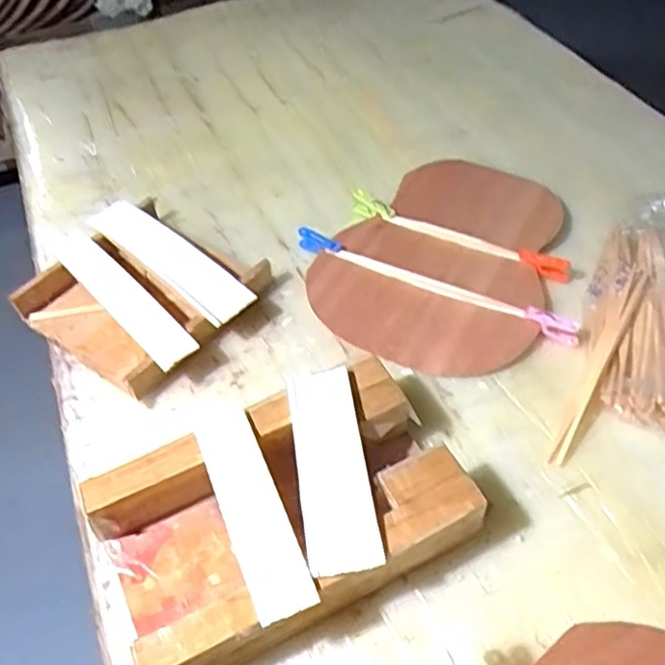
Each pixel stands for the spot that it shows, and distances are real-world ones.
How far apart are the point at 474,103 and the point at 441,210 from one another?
259mm

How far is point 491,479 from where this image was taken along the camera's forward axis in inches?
22.71

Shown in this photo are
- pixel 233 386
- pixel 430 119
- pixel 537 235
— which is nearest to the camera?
pixel 233 386

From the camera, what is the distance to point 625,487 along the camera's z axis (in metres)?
0.57

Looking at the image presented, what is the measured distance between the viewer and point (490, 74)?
99.9 cm

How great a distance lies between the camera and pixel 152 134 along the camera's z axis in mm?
974

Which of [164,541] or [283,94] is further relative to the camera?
[283,94]

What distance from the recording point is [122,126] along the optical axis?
3.057 ft

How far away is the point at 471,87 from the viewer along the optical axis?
3.217 feet

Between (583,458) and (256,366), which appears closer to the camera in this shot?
(583,458)

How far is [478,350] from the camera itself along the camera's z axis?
665 mm

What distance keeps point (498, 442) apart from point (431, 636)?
0.599 ft

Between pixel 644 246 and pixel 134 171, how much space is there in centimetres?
61.9

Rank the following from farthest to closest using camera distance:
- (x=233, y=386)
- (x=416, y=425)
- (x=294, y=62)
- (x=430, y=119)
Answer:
1. (x=294, y=62)
2. (x=430, y=119)
3. (x=233, y=386)
4. (x=416, y=425)

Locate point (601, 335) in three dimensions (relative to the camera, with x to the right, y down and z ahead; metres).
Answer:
(0.262, 0.003, 0.651)

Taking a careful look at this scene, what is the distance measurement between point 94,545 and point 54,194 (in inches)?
21.29

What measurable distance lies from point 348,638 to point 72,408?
13.55 inches

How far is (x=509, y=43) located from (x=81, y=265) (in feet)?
2.39

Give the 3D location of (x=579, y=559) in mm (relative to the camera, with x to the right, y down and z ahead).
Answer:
(197, 181, 533)

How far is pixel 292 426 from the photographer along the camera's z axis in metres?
0.56

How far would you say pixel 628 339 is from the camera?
636mm

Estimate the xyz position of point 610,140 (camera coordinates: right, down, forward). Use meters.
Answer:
(0.370, -0.255, 0.888)

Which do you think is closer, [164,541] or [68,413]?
[164,541]
